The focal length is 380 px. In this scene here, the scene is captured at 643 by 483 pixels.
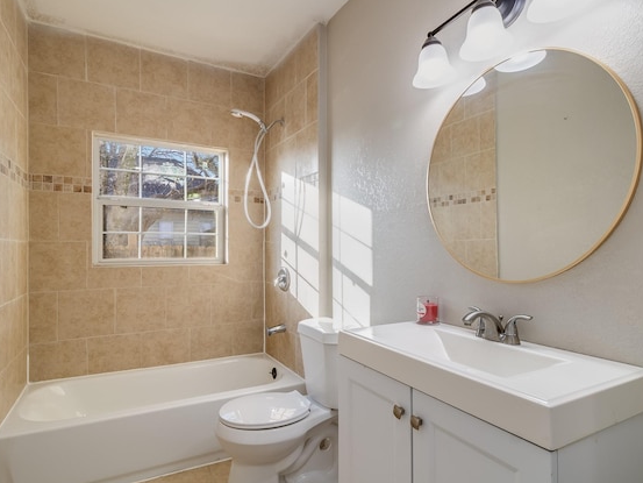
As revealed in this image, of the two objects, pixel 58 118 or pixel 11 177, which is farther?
pixel 58 118

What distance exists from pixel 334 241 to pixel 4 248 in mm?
1653

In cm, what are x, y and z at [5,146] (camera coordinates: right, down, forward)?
(-156, -47, 186)

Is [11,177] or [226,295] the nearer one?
[11,177]

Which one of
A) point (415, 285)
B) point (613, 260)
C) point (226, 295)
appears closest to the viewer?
point (613, 260)

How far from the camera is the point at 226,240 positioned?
9.65 ft

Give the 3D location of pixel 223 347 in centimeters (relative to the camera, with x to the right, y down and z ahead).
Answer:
(-74, 80, 291)

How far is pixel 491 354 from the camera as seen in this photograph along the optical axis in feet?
3.84

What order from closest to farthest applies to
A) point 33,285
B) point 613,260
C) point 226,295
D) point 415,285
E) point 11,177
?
point 613,260, point 415,285, point 11,177, point 33,285, point 226,295

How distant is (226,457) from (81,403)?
1.00 meters

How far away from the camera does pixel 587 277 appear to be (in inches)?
40.6

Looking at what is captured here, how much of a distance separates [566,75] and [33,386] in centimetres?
303

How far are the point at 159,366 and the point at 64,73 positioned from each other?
2022 millimetres

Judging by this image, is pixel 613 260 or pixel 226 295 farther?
pixel 226 295

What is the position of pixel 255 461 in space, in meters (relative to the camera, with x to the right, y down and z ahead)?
(-0.29, 0.95, 1.67)

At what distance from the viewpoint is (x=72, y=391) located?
2.37 m

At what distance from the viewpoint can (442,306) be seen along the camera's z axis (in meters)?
1.49

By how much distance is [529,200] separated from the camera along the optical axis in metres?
1.18

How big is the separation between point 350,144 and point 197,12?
1203 millimetres

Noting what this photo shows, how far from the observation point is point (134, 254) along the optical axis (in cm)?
267

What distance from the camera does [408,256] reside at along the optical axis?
165 cm

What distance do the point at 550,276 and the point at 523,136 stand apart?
442mm

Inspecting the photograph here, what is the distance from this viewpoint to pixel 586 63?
1.02 m
